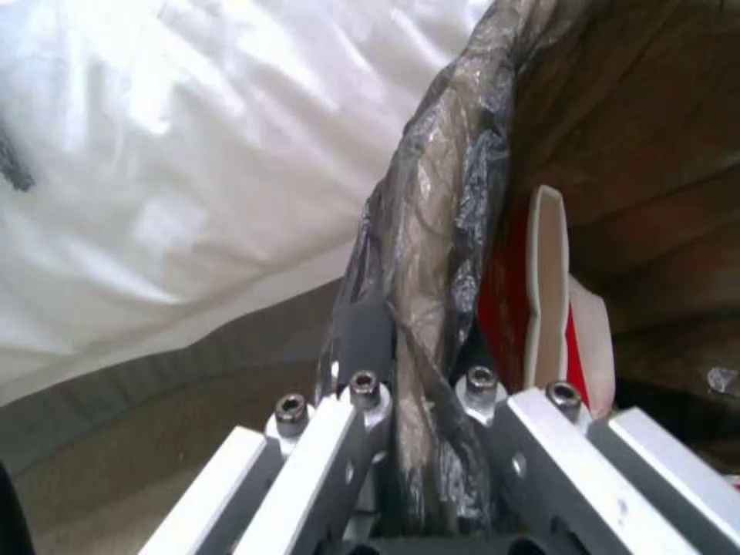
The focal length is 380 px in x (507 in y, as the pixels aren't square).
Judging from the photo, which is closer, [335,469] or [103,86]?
[335,469]

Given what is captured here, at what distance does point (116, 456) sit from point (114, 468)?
1.7 centimetres

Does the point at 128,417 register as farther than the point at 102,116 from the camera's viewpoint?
Yes

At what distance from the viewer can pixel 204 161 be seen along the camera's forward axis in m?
0.331

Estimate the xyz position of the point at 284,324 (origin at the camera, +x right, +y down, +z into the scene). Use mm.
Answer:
(-134, 54, 601)

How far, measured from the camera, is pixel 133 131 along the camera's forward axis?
30.8cm

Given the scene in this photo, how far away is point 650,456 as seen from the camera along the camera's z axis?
0.072 m

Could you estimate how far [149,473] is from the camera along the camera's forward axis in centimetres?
57.3

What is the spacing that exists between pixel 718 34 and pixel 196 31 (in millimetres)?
320

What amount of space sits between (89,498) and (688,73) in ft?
2.478

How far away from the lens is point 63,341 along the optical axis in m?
0.371

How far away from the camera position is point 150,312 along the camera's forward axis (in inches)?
14.95

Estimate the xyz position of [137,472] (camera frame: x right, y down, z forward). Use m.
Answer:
(-0.359, 0.226, 0.576)

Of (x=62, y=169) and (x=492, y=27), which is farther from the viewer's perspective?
(x=62, y=169)

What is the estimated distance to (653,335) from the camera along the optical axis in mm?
230

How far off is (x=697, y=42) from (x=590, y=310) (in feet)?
0.367

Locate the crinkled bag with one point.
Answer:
(432, 255)

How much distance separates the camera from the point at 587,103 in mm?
160
